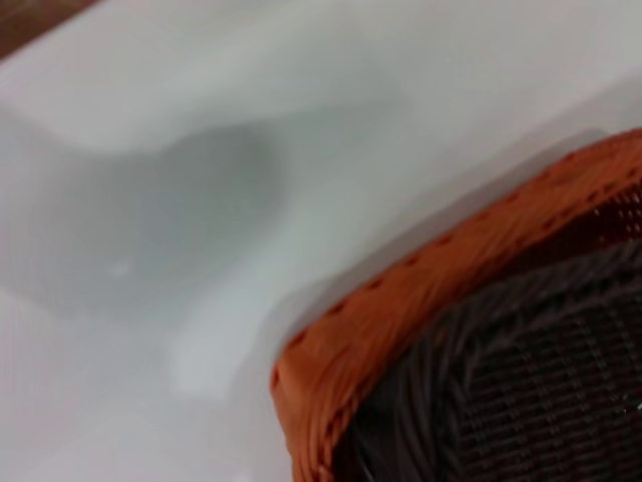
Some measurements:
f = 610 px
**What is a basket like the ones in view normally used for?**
Holding or carrying things

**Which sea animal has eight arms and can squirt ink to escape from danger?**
An octopus has eight arms and can squirt ink to escape.

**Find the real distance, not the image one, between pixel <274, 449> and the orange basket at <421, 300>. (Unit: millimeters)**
117 mm

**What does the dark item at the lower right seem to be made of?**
It seems to be made of woven strands, possibly plastic or wicker.

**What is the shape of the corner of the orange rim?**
The corner of the orange rim is rounded.

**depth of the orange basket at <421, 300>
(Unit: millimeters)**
258 mm

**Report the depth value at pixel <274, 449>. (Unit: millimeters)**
310 mm

